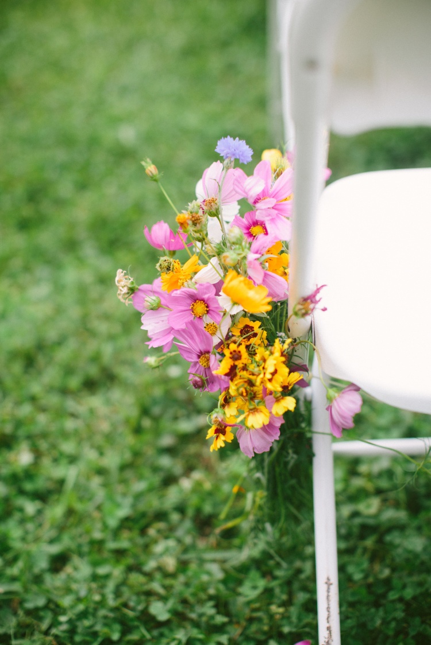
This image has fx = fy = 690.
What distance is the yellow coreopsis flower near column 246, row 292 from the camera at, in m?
0.676 m
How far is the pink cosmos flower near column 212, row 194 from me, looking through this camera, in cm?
76.4 cm
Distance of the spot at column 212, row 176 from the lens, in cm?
76.3 cm
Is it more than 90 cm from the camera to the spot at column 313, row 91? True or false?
False
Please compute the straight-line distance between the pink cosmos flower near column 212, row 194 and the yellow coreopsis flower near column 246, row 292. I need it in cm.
14.7 cm
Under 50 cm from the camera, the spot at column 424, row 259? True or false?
False
